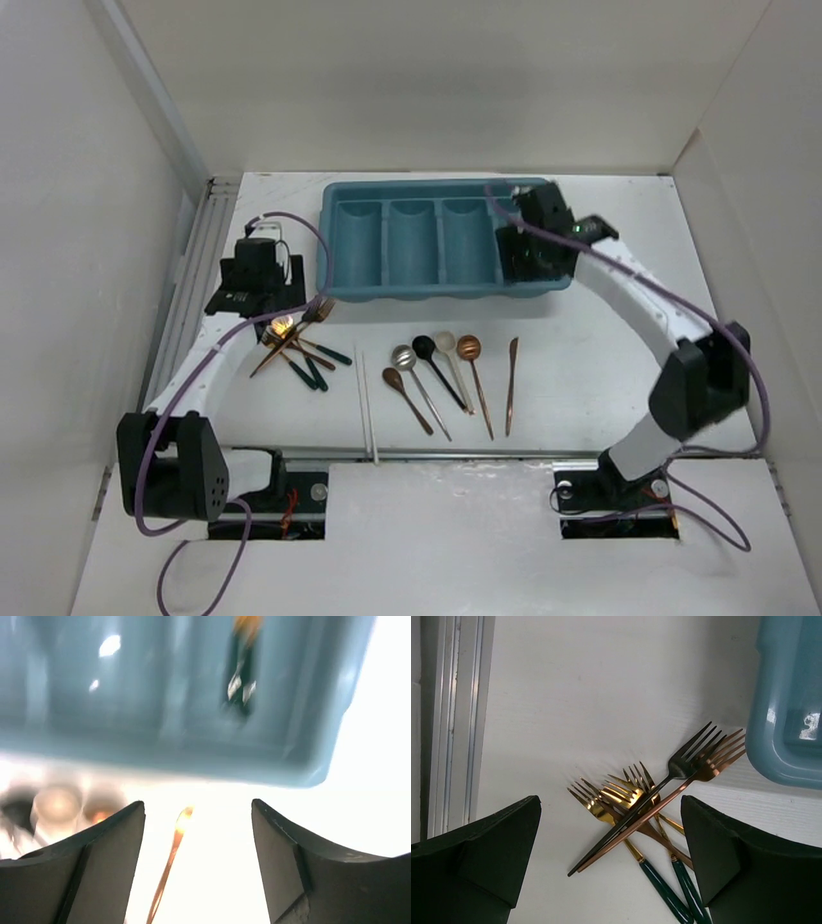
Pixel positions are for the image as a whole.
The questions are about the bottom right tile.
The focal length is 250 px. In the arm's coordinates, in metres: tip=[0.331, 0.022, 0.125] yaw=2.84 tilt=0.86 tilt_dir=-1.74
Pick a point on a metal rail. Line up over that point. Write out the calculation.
Metal rail: pixel (450, 724)
Where the gripper would land: (628, 785)
Error right in the image ≈ -0.223 m
Error up in the image ≈ 0.072 m
Image right, in the arm's axes = (cos(yaw), sin(yaw)) = (cos(2.84), sin(2.84)) = (-0.955, 0.297)
Image up, in the arm's axes = (-sin(yaw), cos(yaw)) = (-0.297, -0.955)
Move = error right * image right + error up * image up = -0.223 * (-0.955, 0.297) + 0.072 * (-0.297, -0.955) = (0.192, -0.135) m
New position = tip + move = (0.331, 0.022) + (0.192, -0.135) = (0.523, -0.113) m
Length of the move = sqrt(0.192^2 + (-0.135)^2) = 0.235 m
Lined up to begin with (within 0.02 m)? 0.235 >= 0.02, so no
